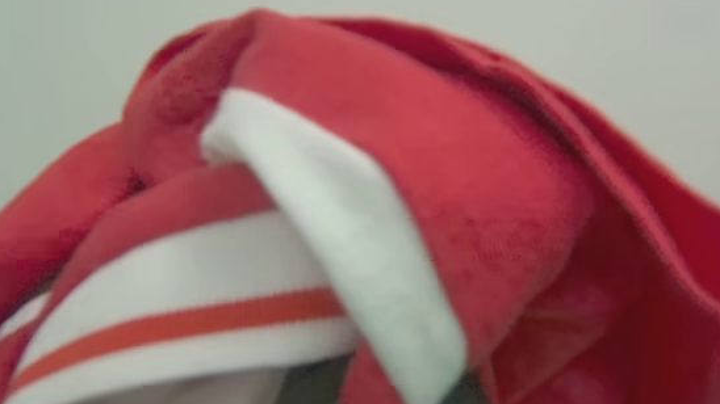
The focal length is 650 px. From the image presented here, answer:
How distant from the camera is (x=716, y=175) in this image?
603mm

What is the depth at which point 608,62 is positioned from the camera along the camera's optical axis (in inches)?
22.96

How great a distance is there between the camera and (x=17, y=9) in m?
0.519

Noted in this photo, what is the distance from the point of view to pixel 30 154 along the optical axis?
0.536 meters

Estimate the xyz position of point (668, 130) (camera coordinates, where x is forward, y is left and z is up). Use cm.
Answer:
(59.8, -29.2, 6.9)

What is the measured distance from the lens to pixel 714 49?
591 millimetres

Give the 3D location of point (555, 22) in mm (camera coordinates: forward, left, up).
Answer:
(573, -173, 160)

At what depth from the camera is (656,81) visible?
0.591 m

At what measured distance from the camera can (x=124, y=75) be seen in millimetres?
537

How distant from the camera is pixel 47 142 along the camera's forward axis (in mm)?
536

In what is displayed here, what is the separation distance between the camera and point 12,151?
0.534 meters
